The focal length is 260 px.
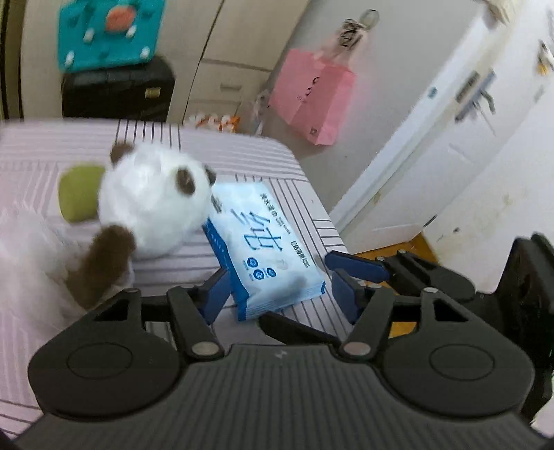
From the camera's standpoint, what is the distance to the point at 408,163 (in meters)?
0.740

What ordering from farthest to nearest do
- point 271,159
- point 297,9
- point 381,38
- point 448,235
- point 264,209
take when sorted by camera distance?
1. point 448,235
2. point 297,9
3. point 381,38
4. point 271,159
5. point 264,209

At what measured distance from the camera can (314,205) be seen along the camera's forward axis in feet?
0.922

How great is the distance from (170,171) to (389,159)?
71.5 cm

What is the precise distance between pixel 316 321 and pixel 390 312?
0.122m

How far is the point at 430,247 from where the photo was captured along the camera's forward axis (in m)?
1.443

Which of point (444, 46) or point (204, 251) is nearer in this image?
point (204, 251)

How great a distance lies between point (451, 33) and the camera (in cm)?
42.3

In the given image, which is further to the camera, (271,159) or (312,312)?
(271,159)

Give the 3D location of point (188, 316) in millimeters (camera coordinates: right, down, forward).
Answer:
(-29, 33, 74)

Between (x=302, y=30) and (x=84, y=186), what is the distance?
104.8 centimetres

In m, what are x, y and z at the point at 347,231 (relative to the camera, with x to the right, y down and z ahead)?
(0.266, 0.065, 0.980)

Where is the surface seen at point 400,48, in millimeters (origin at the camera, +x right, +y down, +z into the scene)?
(342, -467, 559)

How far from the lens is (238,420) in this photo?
3.6 cm

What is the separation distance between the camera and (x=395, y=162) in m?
0.734

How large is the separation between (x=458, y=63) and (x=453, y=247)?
1.194 meters

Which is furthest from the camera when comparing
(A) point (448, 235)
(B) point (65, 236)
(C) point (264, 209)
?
(A) point (448, 235)

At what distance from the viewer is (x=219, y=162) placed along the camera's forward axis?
10.12 inches

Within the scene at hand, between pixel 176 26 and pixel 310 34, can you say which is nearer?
pixel 176 26

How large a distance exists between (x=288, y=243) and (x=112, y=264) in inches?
5.40

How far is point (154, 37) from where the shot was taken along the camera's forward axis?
0.519 metres

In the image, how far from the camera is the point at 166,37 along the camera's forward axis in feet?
2.173

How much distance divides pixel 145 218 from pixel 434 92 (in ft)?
2.349
